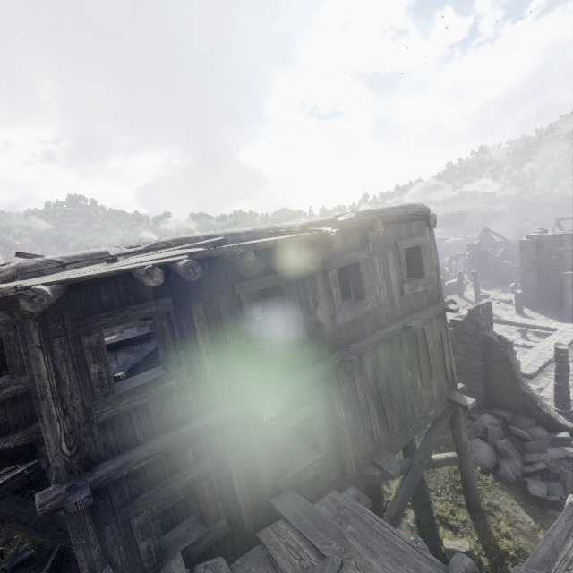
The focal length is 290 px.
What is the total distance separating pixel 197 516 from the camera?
5004 millimetres

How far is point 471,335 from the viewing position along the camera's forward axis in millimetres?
13359

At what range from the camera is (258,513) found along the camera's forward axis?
5262 mm

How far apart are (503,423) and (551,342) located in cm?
1175

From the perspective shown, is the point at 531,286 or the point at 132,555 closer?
the point at 132,555

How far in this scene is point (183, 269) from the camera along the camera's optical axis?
3256mm

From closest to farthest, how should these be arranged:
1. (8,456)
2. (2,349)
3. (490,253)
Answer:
(8,456), (2,349), (490,253)

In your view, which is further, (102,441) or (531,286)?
(531,286)

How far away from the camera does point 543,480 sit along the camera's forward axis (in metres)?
10.0

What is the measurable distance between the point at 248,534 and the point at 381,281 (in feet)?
19.1

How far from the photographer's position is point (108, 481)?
3920 millimetres

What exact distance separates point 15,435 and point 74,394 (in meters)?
2.57

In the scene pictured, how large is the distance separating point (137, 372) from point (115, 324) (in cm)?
486

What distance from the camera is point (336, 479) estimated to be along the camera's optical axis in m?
6.29

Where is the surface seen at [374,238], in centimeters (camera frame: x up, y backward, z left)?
(113, -673, -207)

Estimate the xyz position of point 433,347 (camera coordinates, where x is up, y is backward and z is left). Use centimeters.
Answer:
(-174, -811, -417)

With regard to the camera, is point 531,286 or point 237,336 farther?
point 531,286

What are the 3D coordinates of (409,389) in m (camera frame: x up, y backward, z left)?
(-2.73, -7.63, -3.28)

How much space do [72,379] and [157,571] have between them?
125 inches

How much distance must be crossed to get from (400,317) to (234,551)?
19.6 feet

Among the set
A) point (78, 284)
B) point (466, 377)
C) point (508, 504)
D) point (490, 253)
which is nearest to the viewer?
point (78, 284)

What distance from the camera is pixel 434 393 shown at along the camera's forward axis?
27.3ft

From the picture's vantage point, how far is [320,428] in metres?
6.00
